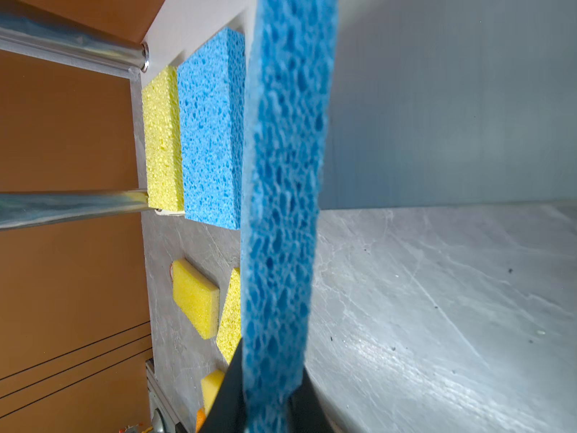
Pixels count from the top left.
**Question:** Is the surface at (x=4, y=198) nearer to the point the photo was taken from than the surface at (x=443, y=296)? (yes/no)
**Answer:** No

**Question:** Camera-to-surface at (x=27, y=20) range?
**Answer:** Judging by eye, the surface at (x=27, y=20) is 7.7 inches from the camera.

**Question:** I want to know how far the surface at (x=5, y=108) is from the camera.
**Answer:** The surface at (x=5, y=108) has a depth from the camera of 16.2 inches.

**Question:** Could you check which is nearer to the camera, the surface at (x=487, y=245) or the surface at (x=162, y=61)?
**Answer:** Of the surface at (x=487, y=245) and the surface at (x=162, y=61), the camera is closer to the surface at (x=487, y=245).

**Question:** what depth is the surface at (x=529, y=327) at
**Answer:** The surface at (x=529, y=327) is at a depth of 5.3 inches.

